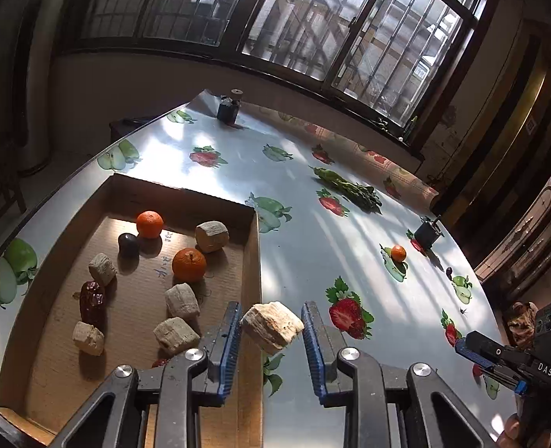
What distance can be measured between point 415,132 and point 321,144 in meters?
0.982

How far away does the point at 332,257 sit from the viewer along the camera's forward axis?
353 millimetres

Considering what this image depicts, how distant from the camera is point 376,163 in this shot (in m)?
0.722

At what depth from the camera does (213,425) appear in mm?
136

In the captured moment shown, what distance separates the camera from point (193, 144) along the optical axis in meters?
0.460

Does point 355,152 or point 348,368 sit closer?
point 348,368

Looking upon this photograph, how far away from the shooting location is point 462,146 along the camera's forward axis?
1.218m

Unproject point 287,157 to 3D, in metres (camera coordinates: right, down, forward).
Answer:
(0.030, -0.165, 0.578)

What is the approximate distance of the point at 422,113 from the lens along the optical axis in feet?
3.970

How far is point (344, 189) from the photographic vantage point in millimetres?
543

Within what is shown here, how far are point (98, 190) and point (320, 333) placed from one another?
282 mm

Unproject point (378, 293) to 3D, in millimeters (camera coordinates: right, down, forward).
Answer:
(158, 104, 335)

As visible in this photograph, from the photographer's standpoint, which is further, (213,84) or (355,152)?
(213,84)

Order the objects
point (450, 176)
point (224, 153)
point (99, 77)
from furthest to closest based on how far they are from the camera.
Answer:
point (450, 176)
point (99, 77)
point (224, 153)

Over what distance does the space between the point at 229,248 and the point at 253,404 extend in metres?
0.184

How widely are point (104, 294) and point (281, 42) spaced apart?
4.862 feet

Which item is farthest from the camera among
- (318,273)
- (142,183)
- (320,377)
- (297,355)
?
(318,273)

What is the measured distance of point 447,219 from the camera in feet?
4.190

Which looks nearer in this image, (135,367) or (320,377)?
(320,377)

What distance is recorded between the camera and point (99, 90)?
42.02 inches

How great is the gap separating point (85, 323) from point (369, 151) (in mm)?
796

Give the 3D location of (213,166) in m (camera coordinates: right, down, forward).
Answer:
(-0.111, -0.105, 0.420)

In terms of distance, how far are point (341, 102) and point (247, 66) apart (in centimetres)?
58.7
